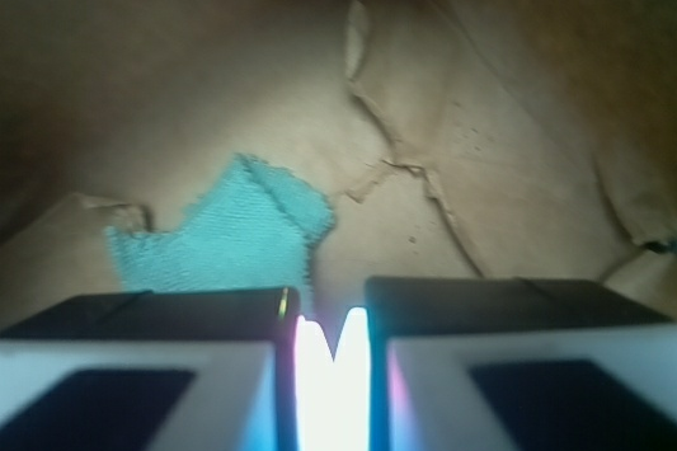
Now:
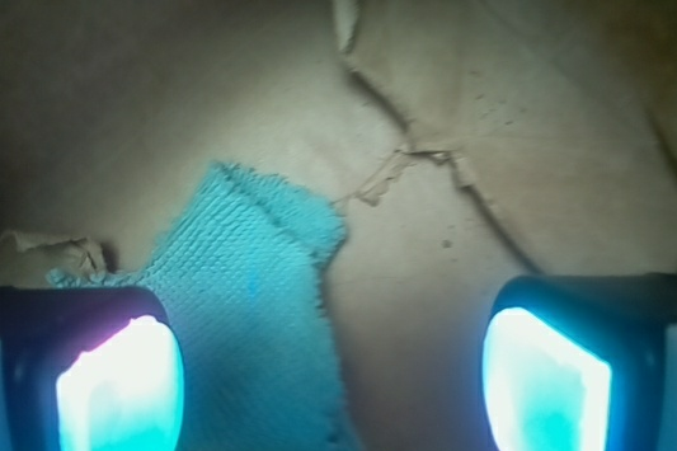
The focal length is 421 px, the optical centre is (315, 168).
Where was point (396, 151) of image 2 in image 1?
[383, 161]
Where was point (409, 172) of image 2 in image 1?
[391, 179]
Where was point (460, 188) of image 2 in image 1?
[428, 198]
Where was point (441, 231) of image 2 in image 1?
[409, 229]
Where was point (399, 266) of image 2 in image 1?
[372, 252]
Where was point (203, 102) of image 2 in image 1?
[232, 101]
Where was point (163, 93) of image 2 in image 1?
[199, 90]
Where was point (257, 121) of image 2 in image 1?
[274, 122]
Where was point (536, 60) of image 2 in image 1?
[508, 99]
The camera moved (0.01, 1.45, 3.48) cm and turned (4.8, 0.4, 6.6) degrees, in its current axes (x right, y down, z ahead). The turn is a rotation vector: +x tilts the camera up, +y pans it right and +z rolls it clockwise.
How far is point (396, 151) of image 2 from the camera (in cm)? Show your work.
In image 1: (383, 161)
Lens distortion: small
With the camera's turn undone = (383, 161) rotated by (-4.8, -0.4, -6.6) degrees = (381, 189)
Parallax in y = 189 - 151 = 38 px
Pixels from centre = 189 - 168 = 21 px
Depth = (focal length × move down - pixels from centre × move ahead) / parallax = (421 × 1.45 - 21 × 3.48) / 38 = (610.45 - 73.08) / 38 = 537.37 / 38 = 14.1 cm
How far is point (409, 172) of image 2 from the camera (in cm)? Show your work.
In image 1: (391, 179)
Lens distortion: small
With the camera's turn undone = (391, 179) rotated by (-4.8, -0.4, -6.6) degrees = (391, 206)
Parallax in y = 206 - 172 = 34 px
Pixels from centre = 206 - 168 = 38 px
Depth = (focal length × move down - pixels from centre × move ahead) / parallax = (421 × 1.45 - 38 × 3.48) / 34 = (610.45 - 132.24) / 34 = 478.21 / 34 = 14.1 cm
